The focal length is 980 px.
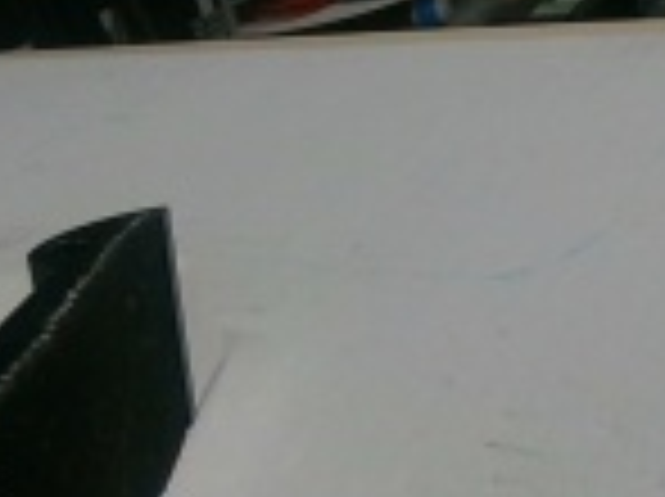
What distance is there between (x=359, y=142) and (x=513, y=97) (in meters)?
0.064

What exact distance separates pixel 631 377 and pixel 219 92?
318mm

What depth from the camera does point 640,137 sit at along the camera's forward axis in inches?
12.81

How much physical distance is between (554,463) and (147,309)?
11.8 centimetres

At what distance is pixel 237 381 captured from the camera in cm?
25.6

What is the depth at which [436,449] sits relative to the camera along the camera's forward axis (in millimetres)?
211

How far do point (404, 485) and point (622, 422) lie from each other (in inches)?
1.90

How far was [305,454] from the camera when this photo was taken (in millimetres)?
222

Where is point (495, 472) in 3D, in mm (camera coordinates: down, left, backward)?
(46, -34, -199)

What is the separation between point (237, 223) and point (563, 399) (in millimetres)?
162

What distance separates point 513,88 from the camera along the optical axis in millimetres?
396

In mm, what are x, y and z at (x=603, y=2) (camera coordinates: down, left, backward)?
(-414, -459, -1636)

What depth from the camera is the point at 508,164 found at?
332 millimetres

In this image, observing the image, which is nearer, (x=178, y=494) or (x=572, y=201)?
(x=178, y=494)

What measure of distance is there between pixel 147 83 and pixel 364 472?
1.207 feet

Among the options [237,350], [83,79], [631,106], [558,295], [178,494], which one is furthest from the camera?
[83,79]

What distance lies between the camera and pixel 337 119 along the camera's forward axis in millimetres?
415

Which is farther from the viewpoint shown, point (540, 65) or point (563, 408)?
point (540, 65)

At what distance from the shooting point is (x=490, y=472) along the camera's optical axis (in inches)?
7.84

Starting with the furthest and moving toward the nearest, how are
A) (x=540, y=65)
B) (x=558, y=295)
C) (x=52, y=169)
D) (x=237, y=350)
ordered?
(x=52, y=169) → (x=540, y=65) → (x=237, y=350) → (x=558, y=295)

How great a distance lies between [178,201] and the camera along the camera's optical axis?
380 mm

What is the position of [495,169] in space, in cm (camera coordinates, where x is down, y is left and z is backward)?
(-2.7, -5.6, -33.3)

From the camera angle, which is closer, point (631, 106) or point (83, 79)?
point (631, 106)
